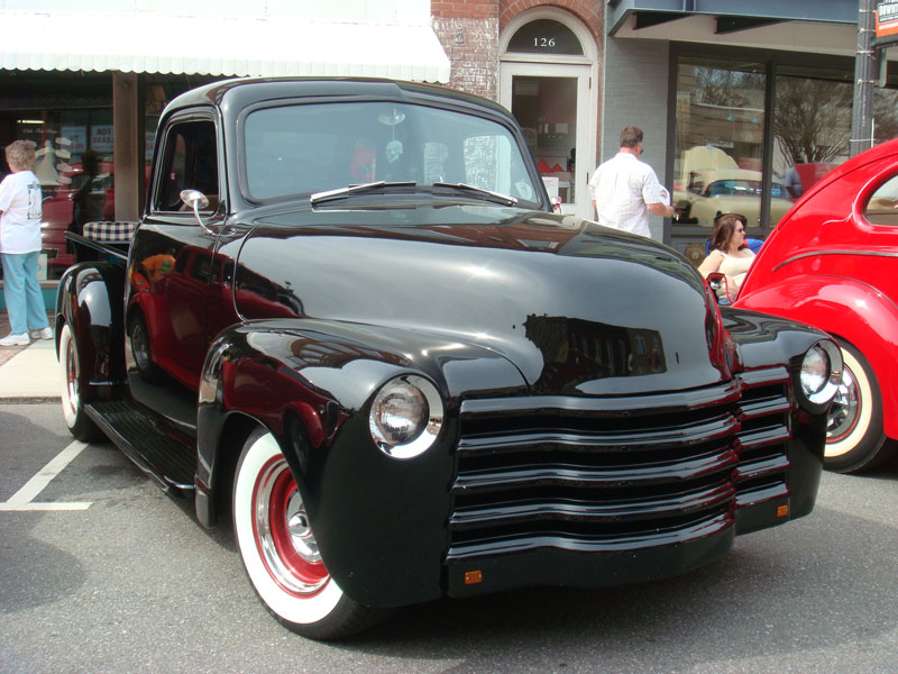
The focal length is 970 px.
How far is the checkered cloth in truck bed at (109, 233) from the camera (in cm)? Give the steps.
Endpoints: (82, 231), (134, 232)
Real size ≈ 32.2 cm
Size in pixels = √((134 - 82)² + (232 - 231)²) = 52 px
Depth = focal length × real size / size in pixels = 970 × 32.2 / 52 = 600.7 cm
